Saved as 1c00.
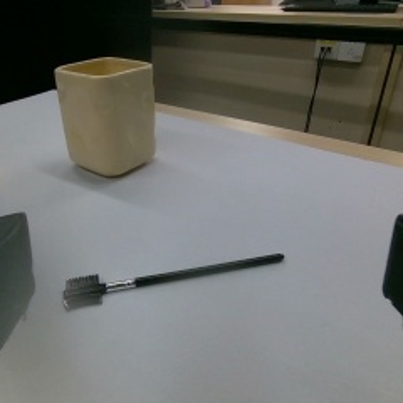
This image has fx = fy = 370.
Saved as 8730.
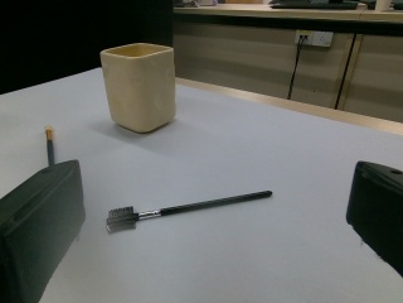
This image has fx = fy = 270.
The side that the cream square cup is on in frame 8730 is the left.
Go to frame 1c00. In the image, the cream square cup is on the left.
